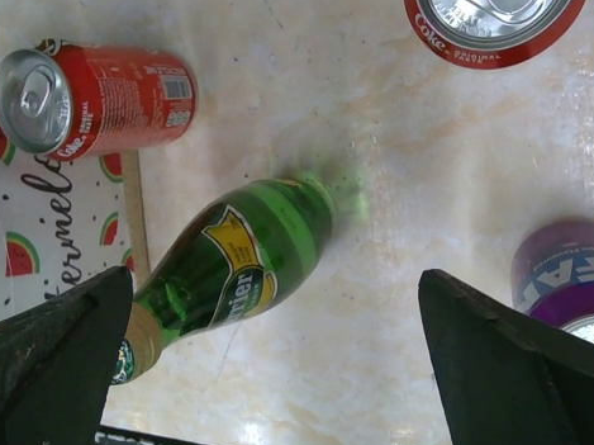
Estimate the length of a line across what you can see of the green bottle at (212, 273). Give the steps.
Physical span ~ 5.0 cm
Edge pixels: (188, 226), (236, 319)
Span in the image = sqrt((236 - 188)**2 + (319 - 226)**2) = 105 px
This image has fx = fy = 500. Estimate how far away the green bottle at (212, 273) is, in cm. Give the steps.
Distance = focal length * physical span / span in the image = 500 * 5.0 / 105 = 23.8 cm
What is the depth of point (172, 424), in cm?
42.4
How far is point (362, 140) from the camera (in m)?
0.312
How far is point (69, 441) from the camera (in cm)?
10.4
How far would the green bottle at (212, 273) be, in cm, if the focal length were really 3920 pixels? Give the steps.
Distance = focal length * physical span / span in the image = 3920 * 5.0 / 105 = 186.7 cm
